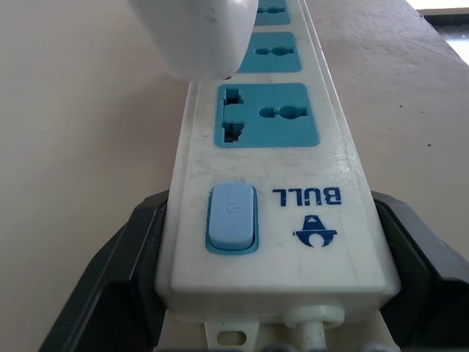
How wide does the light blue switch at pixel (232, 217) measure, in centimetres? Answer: 1.1
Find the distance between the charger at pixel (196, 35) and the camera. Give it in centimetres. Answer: 7.0
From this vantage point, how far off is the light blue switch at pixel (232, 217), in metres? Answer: 0.070
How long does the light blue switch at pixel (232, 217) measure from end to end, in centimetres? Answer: 1.8
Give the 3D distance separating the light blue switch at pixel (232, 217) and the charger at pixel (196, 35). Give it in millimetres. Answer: 45
